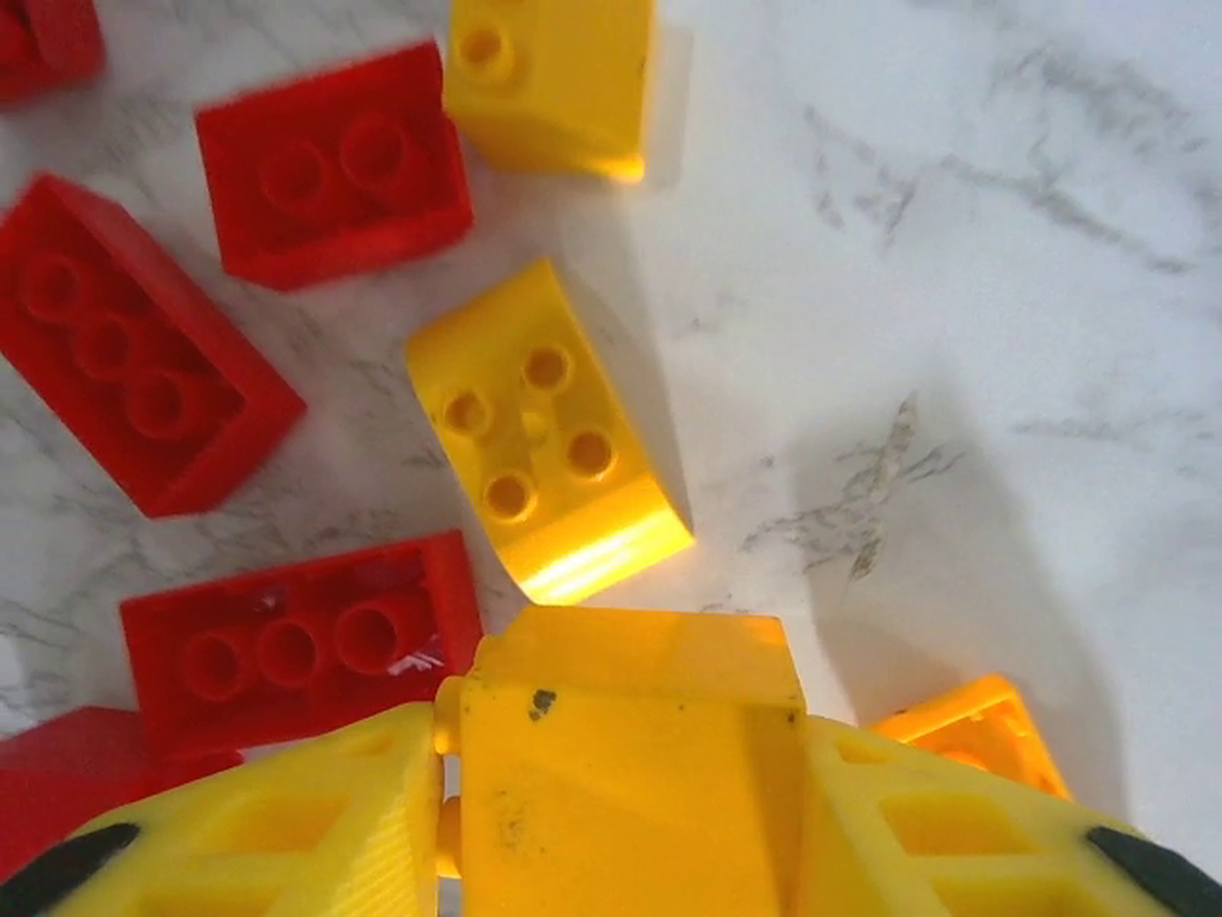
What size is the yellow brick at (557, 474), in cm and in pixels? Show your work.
Real size ~ 5.9 cm
Edges: (469, 305), (614, 583)
Size in the image = sqrt((614 - 469)**2 + (583 - 305)**2) = 314 px
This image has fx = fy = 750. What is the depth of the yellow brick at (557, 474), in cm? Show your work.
Depth = focal length * real size / size in the image = 750 * 5.9 / 314 = 14.1 cm
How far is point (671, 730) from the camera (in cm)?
8.1
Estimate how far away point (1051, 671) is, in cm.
13.9
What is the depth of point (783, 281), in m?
0.145
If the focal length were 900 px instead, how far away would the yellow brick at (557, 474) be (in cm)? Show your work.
Depth = focal length * real size / size in the image = 900 * 5.9 / 314 = 16.9 cm
